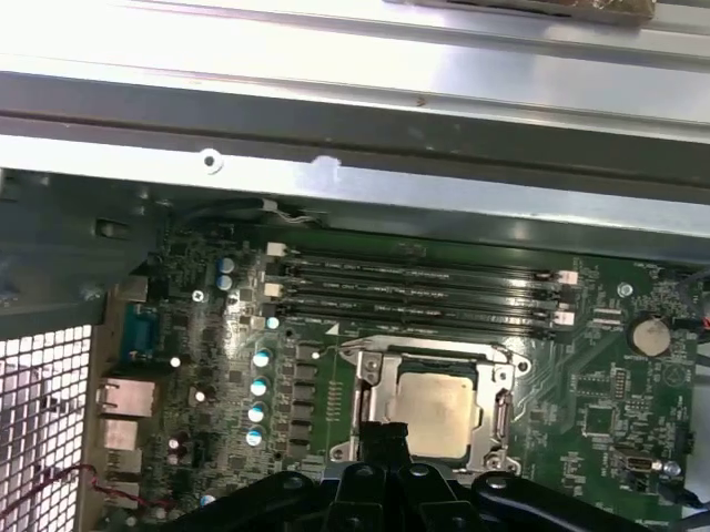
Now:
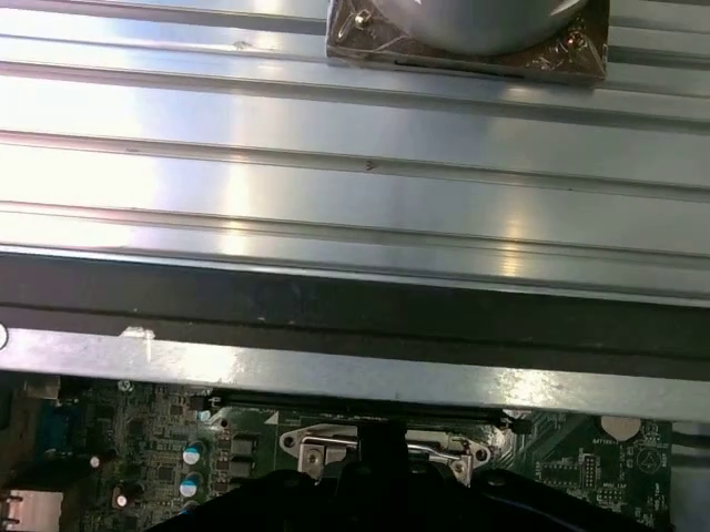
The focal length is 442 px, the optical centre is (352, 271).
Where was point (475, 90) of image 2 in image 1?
[524, 29]
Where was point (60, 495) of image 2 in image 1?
[151, 385]
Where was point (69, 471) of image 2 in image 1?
[152, 370]
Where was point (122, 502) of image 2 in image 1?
[201, 398]
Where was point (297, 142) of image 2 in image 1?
[353, 77]
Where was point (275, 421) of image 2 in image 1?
[335, 332]
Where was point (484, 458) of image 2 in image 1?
[525, 369]
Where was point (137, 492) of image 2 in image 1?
[210, 392]
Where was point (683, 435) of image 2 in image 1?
[706, 357]
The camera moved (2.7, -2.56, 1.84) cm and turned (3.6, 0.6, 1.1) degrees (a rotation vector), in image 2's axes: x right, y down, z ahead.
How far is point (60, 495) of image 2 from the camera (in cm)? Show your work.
Same point in image 1: (151, 385)
Lens distortion: small
Corrected for the turn = (151, 385) rotated by (-3.6, -0.6, -1.1) degrees = (144, 420)
Shift in x = 144 − 60 = 84 px
Pixels from centre = 144 − 352 = -208 px
Depth = (focal length × move right − pixels from centre × move ahead) / shift = (442 × 2.7 − (-208) × 1.84) / 84 = (1193.4 − (-382.72)) / 84 = 1576.12 / 84 = 18.8 cm
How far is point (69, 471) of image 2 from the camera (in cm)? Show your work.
Same point in image 1: (152, 370)
Lens distortion: small
Corrected for the turn = (152, 370) rotated by (-3.6, -0.6, -1.1) degrees = (145, 404)
Shift in x = 145 − 69 = 76 px
Pixels from centre = 145 − 352 = -207 px
Depth = (focal length × move right − pixels from centre × move ahead) / shift = (442 × 2.7 − (-207) × 1.84) / 76 = (1193.4 − (-380.88)) / 76 = 1574.28 / 76 = 20.7 cm
